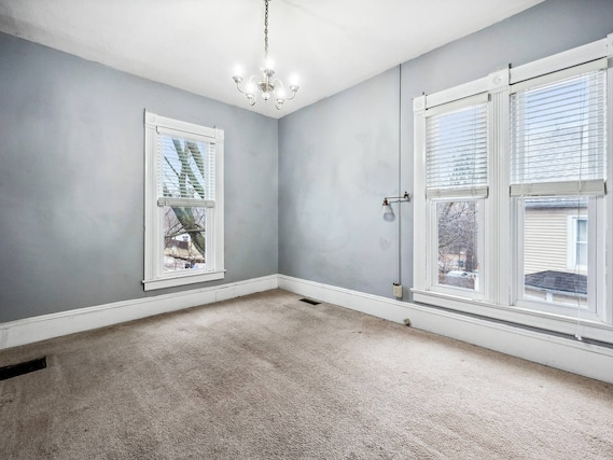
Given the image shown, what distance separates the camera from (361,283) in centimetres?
365

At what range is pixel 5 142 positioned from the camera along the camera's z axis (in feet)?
9.23

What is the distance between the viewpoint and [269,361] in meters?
2.43

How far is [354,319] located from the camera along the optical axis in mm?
3374

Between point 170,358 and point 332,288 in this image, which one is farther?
point 332,288

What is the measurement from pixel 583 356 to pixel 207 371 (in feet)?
9.45

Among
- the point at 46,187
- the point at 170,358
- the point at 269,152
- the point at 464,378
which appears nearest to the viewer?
the point at 464,378

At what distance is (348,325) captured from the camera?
10.4ft

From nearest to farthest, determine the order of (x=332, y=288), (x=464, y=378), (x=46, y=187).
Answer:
1. (x=464, y=378)
2. (x=46, y=187)
3. (x=332, y=288)

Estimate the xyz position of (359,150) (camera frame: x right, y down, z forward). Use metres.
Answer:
(0.69, -1.03, 3.65)

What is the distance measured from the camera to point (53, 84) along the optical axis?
303 centimetres

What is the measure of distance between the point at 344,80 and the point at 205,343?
135 inches

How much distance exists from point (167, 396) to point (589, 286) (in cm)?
317

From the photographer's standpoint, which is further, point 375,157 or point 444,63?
point 375,157

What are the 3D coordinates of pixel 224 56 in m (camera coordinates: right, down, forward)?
(-0.87, -1.87, 3.12)

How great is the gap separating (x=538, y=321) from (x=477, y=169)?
140 cm

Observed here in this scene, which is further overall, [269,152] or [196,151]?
[269,152]

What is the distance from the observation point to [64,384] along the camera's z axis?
2.17m

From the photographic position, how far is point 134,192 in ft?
11.6

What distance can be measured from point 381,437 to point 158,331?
101 inches

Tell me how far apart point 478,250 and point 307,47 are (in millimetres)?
2658

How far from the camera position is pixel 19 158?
2.88m

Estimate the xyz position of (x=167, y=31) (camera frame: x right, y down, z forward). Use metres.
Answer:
(-1.29, -1.85, 2.74)
